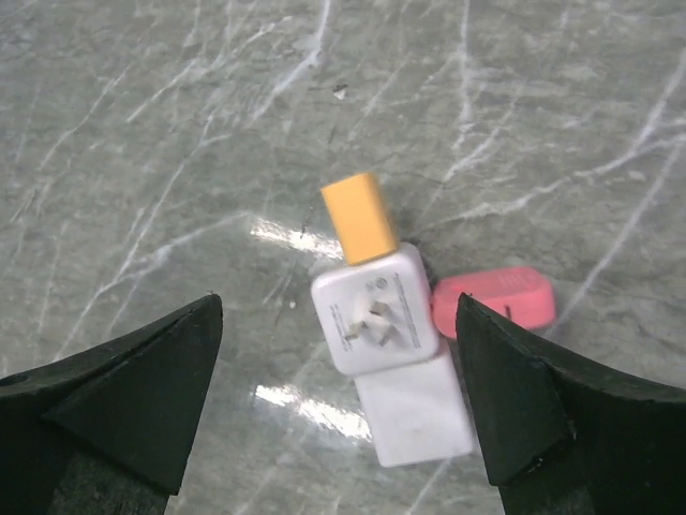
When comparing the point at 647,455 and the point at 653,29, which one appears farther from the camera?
the point at 653,29

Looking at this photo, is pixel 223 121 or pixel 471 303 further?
pixel 223 121

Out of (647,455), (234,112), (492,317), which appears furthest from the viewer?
(234,112)

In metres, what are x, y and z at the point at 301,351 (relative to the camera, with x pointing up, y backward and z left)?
(-0.066, -0.289, 0.034)

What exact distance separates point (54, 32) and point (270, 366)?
403 millimetres

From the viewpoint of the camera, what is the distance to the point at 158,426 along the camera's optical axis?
0.334ft

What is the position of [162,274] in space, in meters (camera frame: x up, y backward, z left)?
(-0.015, -0.332, 0.149)

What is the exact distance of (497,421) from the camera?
10.5 cm

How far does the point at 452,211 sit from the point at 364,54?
0.139 metres

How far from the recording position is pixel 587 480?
0.066 metres

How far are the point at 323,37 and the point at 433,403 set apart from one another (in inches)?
10.90

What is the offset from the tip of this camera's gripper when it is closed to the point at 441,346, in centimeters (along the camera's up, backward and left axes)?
(-2.9, -7.0, -5.2)

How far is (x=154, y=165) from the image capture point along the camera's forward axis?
0.352 m

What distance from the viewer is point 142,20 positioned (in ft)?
1.264

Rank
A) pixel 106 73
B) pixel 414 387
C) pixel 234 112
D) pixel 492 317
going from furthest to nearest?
pixel 106 73 > pixel 234 112 > pixel 414 387 > pixel 492 317

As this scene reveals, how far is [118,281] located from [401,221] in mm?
236

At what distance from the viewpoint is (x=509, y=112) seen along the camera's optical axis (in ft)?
0.906

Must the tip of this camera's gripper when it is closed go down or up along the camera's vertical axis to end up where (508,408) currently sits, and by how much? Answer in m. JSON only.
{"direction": "down", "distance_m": 0.017}

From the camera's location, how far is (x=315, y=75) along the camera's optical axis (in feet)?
1.058

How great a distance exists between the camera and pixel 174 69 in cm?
36.4

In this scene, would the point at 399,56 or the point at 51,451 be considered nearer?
the point at 51,451

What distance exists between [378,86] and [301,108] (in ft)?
0.200

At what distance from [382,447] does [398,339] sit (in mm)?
66

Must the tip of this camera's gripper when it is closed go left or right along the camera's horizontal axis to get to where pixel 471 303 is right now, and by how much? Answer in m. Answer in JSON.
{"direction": "right", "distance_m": 0.043}

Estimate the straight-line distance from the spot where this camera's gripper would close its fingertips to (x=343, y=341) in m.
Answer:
0.075

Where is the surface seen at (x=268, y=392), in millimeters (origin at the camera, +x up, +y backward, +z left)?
(-94, -291, 57)

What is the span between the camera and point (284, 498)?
0.275 metres
